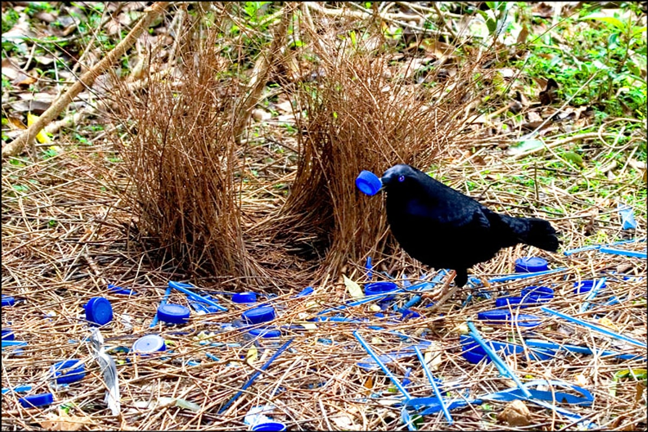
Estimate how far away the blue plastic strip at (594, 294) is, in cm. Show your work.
Endpoints: (604, 277), (580, 312)
True span: about 19.7 cm
Apparent span = sqrt((604 - 580)^2 + (312 - 277)^2) = 42 px
Focal length: about 740 px
Distance from the camera = focal length * true span / apparent span = 740 * 19.7 / 42 = 347.1 cm
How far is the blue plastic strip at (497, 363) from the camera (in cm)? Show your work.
Endpoints: (467, 323), (529, 398)
True span: about 38.2 cm
Apparent span = sqrt((529 - 467)^2 + (398 - 323)^2) = 97 px
Distance from the camera = focal length * true span / apparent span = 740 * 38.2 / 97 = 291.4 cm
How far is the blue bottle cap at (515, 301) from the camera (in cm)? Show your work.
Endpoints: (495, 305), (534, 302)
True span: about 18.3 cm
Apparent span = sqrt((534 - 495)^2 + (305 - 302)^2) = 39 px
Distance from the camera = focal length * true span / apparent span = 740 * 18.3 / 39 = 347.2 cm
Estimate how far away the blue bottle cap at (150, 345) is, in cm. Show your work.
Endpoints: (131, 347), (164, 341)
True span: about 13.8 cm
Apparent span = sqrt((164 - 131)^2 + (347 - 341)^2) = 34 px
Distance from the camera = focal length * true span / apparent span = 740 * 13.8 / 34 = 300.4 cm
